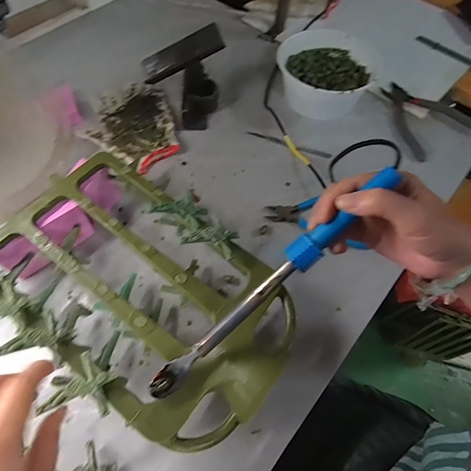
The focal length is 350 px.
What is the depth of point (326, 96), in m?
0.58
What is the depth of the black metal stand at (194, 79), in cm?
55.8
